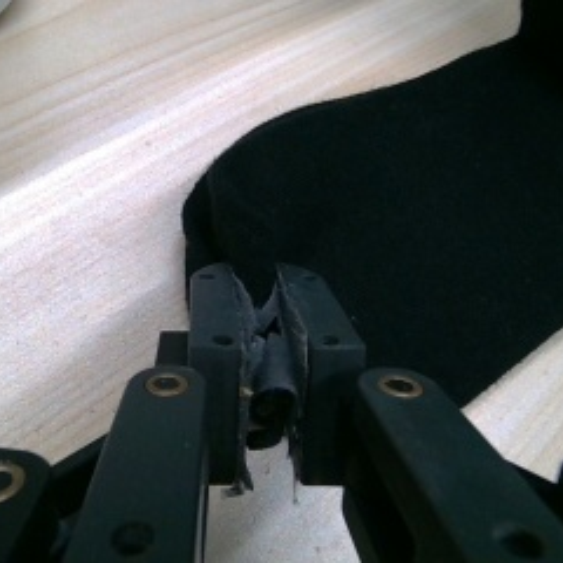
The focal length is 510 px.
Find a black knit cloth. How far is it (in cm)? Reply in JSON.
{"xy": [479, 191], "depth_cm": 14.1}
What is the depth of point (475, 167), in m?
0.145
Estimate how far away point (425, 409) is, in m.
0.063
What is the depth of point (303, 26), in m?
0.164
